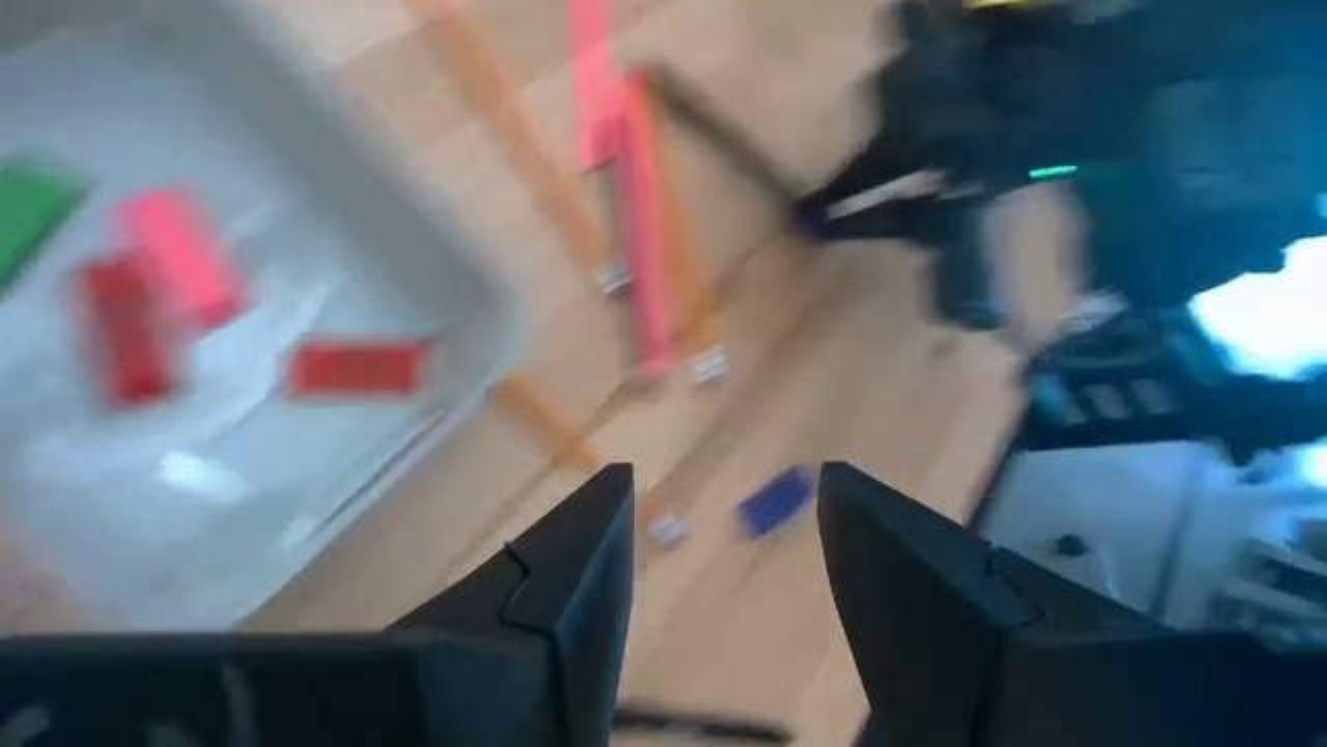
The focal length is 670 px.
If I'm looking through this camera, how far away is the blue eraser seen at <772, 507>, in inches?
That's 14.3 inches.
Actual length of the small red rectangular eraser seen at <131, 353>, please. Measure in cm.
About 5.1 centimetres, I think.
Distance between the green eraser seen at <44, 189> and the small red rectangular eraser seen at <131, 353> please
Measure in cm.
6.0 centimetres or so.
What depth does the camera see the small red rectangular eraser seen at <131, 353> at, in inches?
The depth is 8.8 inches.
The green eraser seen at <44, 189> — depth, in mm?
Looks like 220 millimetres.
